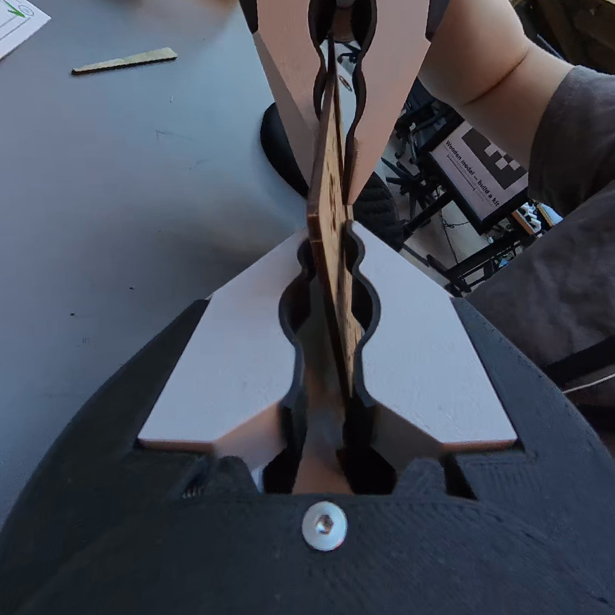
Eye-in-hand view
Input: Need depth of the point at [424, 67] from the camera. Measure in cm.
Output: 32.2
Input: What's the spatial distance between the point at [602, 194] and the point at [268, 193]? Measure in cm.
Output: 28.5
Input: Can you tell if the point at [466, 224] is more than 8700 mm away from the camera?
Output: no
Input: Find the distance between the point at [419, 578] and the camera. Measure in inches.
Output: 1.9
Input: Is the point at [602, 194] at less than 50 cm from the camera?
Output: yes
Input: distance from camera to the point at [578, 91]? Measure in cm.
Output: 30.1
